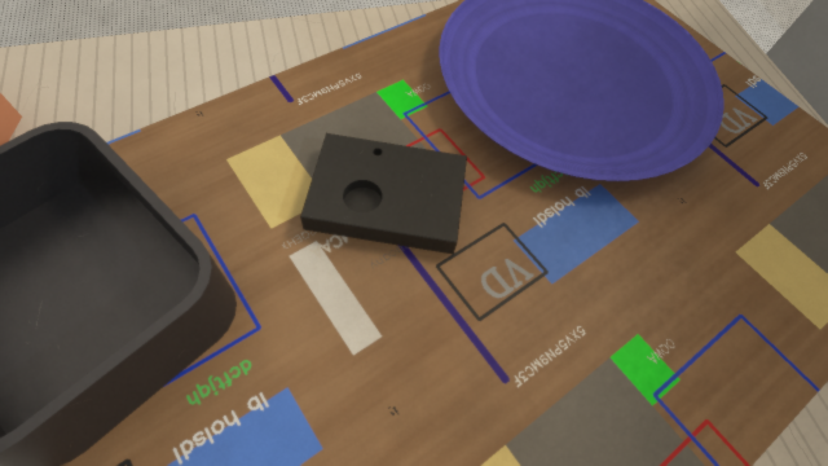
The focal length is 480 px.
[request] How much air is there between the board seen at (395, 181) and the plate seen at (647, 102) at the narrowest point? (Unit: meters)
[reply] 0.019
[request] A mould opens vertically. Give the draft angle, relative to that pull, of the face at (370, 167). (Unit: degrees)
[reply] 90
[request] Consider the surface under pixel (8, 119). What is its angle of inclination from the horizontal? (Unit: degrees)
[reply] 90
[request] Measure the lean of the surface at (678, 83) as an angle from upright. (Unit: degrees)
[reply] 70
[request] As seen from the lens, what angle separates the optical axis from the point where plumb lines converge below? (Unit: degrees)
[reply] 29
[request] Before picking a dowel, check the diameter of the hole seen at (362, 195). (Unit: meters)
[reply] 0.021
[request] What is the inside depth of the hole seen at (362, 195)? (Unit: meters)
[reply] 0.007
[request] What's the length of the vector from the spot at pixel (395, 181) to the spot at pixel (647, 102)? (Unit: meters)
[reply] 0.191
